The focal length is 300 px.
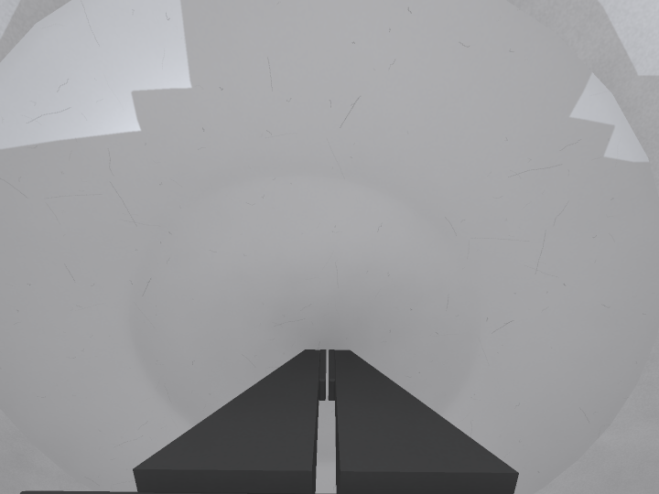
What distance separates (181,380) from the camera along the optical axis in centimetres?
11.6

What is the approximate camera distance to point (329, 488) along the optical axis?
133mm

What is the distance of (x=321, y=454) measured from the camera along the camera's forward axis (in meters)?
0.131

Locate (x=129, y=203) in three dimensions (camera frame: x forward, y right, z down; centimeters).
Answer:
(8.6, -5.7, -1.2)

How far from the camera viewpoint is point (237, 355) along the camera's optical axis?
111mm

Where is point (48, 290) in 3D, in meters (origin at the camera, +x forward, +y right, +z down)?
(0.094, -0.087, 0.013)

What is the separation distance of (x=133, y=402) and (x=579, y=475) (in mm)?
197

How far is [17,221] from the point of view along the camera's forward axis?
8.4 cm

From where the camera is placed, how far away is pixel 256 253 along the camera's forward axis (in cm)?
9.5

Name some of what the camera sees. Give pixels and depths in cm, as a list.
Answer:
- plate [316, 223]: 9.1 cm

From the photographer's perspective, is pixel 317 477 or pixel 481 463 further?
pixel 317 477

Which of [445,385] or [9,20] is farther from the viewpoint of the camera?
[445,385]

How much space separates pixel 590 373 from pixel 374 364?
0.070m

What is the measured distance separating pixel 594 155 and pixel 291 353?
0.345 ft

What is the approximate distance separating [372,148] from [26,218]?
96 millimetres

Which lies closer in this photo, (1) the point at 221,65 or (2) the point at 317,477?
(1) the point at 221,65

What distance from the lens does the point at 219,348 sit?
0.110 m

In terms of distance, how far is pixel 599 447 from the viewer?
132 mm
